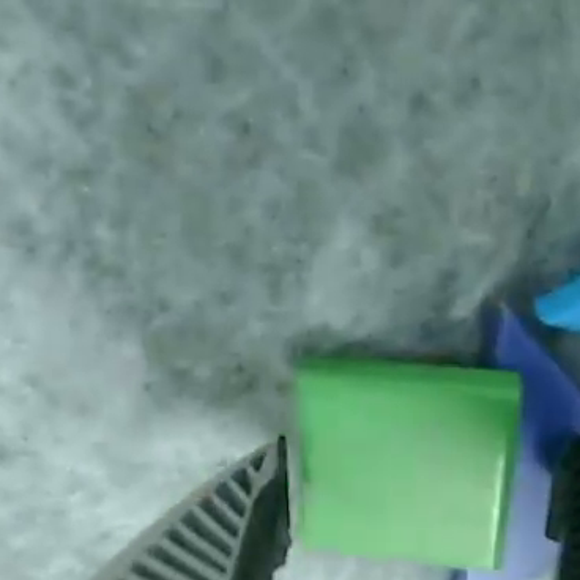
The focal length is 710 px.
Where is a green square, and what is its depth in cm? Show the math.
Location: (405, 445)
Edges: (298, 454), (511, 471)
Size in the image = √((511 − 298)² + (471 − 454)²) = 214 px
Actual size ≈ 3.5 cm
Distance from the camera = focal length × actual size ÷ size in the image = 710 × 3.5 ÷ 214 = 11.6 cm
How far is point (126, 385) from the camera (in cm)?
11.7
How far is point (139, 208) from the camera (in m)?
0.104
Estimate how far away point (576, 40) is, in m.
0.095
